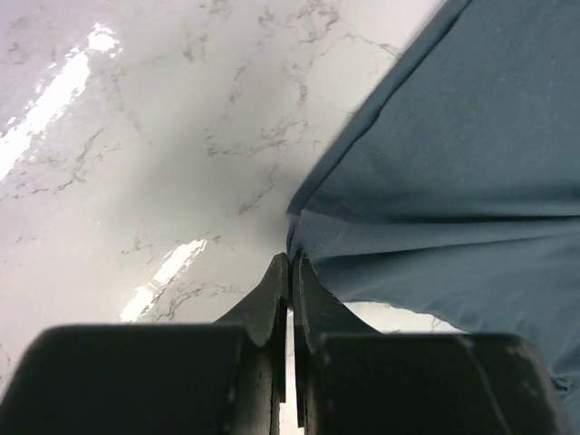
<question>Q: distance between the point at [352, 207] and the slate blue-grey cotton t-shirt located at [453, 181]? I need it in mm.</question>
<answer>67</answer>
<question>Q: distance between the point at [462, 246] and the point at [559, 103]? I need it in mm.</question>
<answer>105</answer>
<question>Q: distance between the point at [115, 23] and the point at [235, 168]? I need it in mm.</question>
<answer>70</answer>
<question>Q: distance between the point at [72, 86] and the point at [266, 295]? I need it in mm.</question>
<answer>106</answer>
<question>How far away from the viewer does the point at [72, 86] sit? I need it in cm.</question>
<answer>12.9</answer>
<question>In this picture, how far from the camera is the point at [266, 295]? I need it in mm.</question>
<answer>98</answer>
